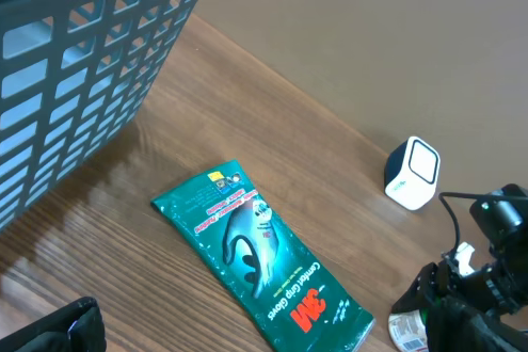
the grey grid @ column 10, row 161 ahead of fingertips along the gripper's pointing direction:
13.9 cm
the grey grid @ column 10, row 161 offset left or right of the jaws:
Left 17.0 cm
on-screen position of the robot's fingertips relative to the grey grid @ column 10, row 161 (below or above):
Below
